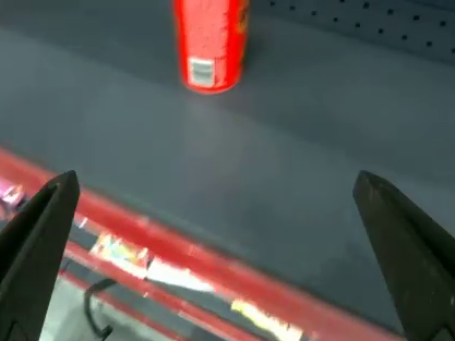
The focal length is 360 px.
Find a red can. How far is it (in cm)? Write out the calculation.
Location: (212, 41)
Edge pixels: (179, 46), (244, 46)
Span in the image = 244 - 179 = 65 px
Physical span ≈ 6.1 cm
Depth = focal length × physical span / span in the image = 360 × 6.1 / 65 = 33.8 cm
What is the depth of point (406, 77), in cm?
37.0
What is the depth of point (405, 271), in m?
0.09
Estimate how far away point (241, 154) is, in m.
0.34
